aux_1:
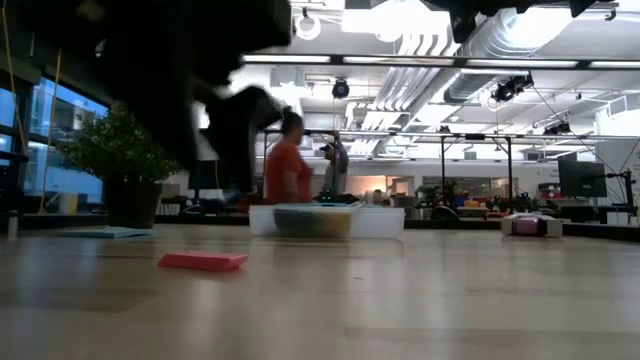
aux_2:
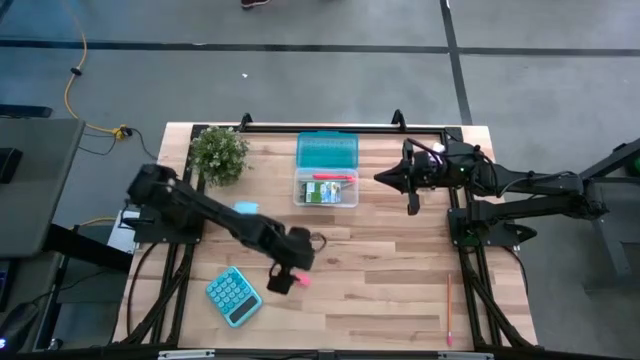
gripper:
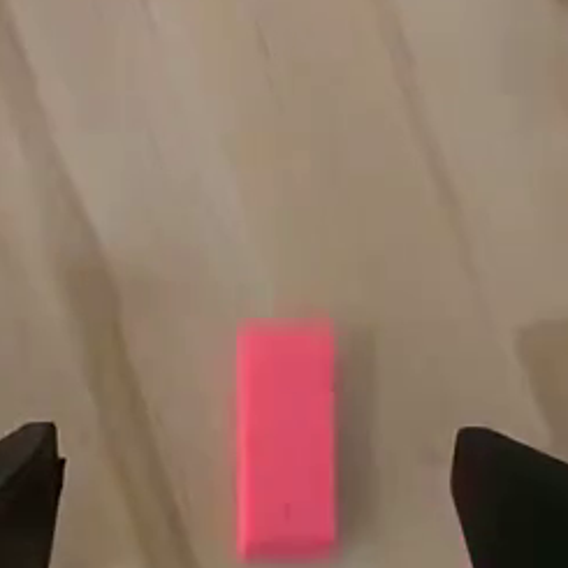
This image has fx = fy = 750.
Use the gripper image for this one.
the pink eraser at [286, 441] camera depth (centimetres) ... 16.1
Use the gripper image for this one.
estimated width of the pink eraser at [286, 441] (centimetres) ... 2.3
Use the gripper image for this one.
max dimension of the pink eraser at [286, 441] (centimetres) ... 5.3
